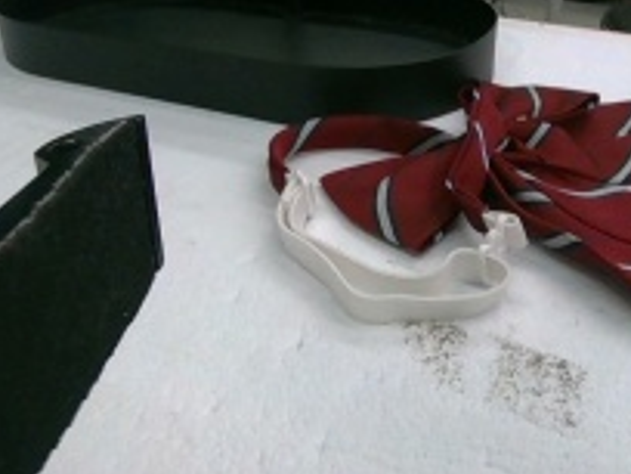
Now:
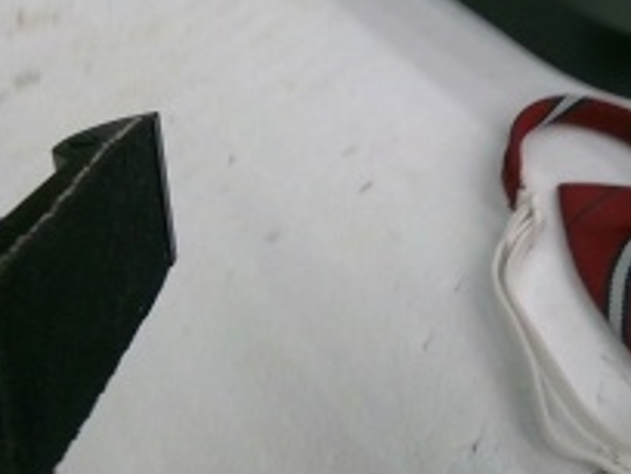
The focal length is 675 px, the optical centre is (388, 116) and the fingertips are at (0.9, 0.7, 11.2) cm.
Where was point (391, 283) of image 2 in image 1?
[195, 269]
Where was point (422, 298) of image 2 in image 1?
[226, 270]
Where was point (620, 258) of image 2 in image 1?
[377, 198]
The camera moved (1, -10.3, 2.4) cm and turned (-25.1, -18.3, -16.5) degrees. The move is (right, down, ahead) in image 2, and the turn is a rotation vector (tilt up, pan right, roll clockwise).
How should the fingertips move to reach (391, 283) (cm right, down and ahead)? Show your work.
Same point in image 1: (195, 269)
Lens distortion: small
Corrected for the turn = (195, 269) rotated by (25.1, 18.3, 16.5) degrees = (424, -59)
Disparity in y = -59 − 283 = -342 px
Pixels from centre = -59 − 116 = -175 px
Depth = (focal length × move down − pixels from centre × move ahead) ÷ disparity = (675 × (-10.3) − (-175) × 2.4) ÷ (-342) = (-6952.5 − (-420)) ÷ (-342) = -6532.5 ÷ (-342) = 19.1 cm
Right of the camera = (x − centre x) × depth ÷ focal length = (391 − 388) × 19.1 ÷ 675 = 0.1 cm
Down from the camera = (y − centre y) × depth ÷ focal length = (283 − 116) × 19.1 ÷ 675 = 4.7 cm
From the fingertips = (right, down, depth) − fingertips = (0.1, 4.7, 19.1) − (0.9, 0.7, 11.2) = (-0.8, 4.0, 7.9) cm
Between the fingers? no
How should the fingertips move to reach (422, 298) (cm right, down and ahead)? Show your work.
Same point in image 1: (226, 270)
Lens distortion: small
Corrected for the turn = (226, 270) rotated by (25.1, 18.3, 16.5) degrees = (452, -50)
Disparity in y = -50 − 298 = -348 px
Pixels from centre = -50 − 116 = -166 px
Depth = (focal length × move down − pixels from centre × move ahead) ÷ disparity = (675 × (-10.3) − (-166) × 2.4) ÷ (-348) = (-6952.5 − (-398.4)) ÷ (-348) = -6554.1 ÷ (-348) = 18.8 cm
Right of the camera = (x − centre x) × depth ÷ focal length = (422 − 388) × 18.8 ÷ 675 = 0.9 cm
Down from the camera = (y − centre y) × depth ÷ focal length = (298 − 116) × 18.8 ÷ 675 = 5.1 cm
From the fingertips = (right, down, depth) − fingertips = (0.9, 5.1, 18.8) − (0.9, 0.7, 11.2) = (0.0, 4.4, 7.6) cm
Between the fingers? no
